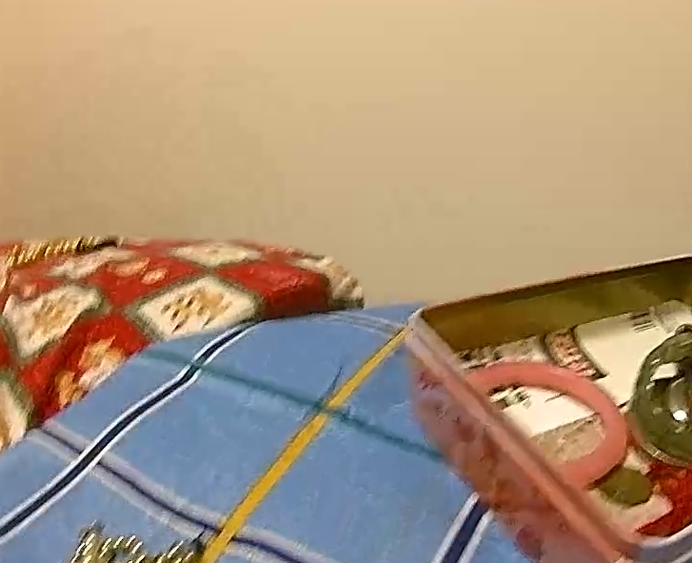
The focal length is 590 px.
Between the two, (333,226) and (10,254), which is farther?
(333,226)

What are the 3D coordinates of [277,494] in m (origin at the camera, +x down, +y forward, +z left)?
(0.078, 0.207, 0.027)

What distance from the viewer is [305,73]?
1321mm

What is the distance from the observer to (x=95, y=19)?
1476mm

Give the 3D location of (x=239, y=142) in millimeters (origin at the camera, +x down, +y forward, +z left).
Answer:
(-358, 1446, 273)

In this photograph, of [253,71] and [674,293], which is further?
[253,71]

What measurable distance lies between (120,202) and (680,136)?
1.47 metres

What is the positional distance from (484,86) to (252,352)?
1.05m

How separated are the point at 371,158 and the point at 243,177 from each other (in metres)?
0.35

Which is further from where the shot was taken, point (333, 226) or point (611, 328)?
point (333, 226)

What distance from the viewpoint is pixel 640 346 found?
287 mm

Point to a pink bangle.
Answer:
[579,395]

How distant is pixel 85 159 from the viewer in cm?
166.2

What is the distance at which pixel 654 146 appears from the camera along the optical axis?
1075 millimetres

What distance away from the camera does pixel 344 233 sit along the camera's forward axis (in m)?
1.43

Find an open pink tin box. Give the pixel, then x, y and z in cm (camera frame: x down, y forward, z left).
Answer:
(545, 500), at (6.3, 15.6, -5.8)

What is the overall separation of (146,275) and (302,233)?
1.02 meters

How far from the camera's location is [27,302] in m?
0.41

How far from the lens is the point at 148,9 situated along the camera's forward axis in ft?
4.61
